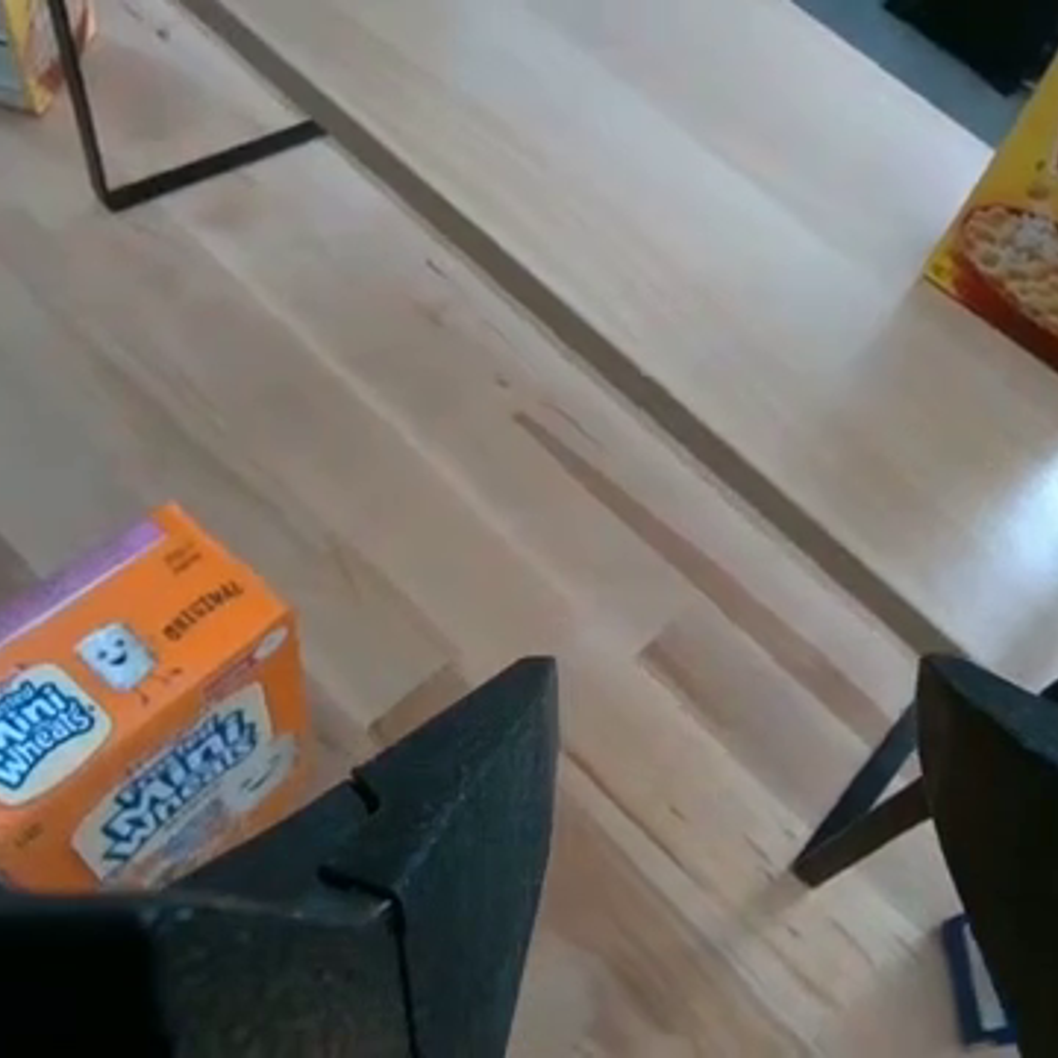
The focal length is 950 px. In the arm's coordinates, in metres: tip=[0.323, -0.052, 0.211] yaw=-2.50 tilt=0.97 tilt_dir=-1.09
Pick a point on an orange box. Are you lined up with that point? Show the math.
Orange box: pixel (89, 733)
Spot straight below the gripper: (523, 995)
Offset right in the image ≈ -0.101 m
Offset up in the image ≈ 0.025 m
Image right, in the arm's axes = (cos(yaw), sin(yaw)) = (cos(-2.50), sin(-2.50)) = (-0.801, -0.598)
Image up, in the arm's axes = (-sin(yaw), cos(yaw)) = (0.598, -0.801)
Move = offset right * image right + offset up * image up = -0.101 * (-0.801, -0.598) + 0.025 * (0.598, -0.801) = (0.096, 0.040) m
Target = tip + move = (0.323, -0.052) + (0.096, 0.040) = (0.419, -0.012) m
Distance to move = sqrt(0.096^2 + 0.040^2) = 0.104 m
Lined up (within 0.02 m)? 0.104 >= 0.02, so no
